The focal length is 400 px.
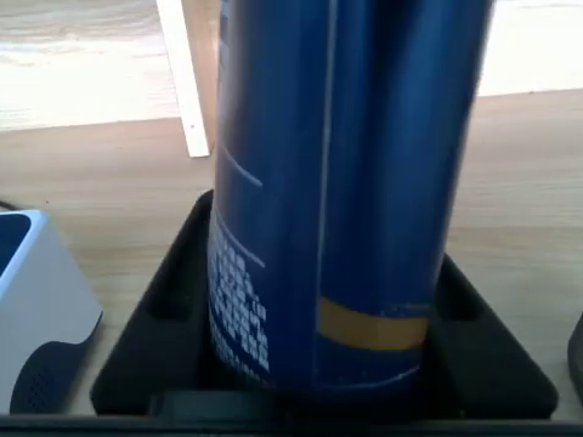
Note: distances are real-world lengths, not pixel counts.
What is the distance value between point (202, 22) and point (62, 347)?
26.9 centimetres

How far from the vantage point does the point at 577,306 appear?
0.20 meters

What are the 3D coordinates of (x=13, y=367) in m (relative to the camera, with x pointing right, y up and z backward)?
(-0.097, -0.052, -0.133)

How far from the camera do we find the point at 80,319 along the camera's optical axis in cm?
17.4

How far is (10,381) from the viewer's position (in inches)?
5.13

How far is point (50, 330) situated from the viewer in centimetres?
15.4

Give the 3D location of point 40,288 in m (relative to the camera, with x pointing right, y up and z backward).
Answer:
(-0.100, -0.028, -0.152)

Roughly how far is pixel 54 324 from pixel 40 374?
20 mm

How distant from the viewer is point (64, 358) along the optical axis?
0.524 feet

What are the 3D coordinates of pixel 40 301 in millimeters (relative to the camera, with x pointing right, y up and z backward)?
(-99, -33, -151)

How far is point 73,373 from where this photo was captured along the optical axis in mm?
164

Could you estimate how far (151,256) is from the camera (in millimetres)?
239

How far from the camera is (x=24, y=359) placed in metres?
0.14

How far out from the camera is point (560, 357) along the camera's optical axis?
181 mm
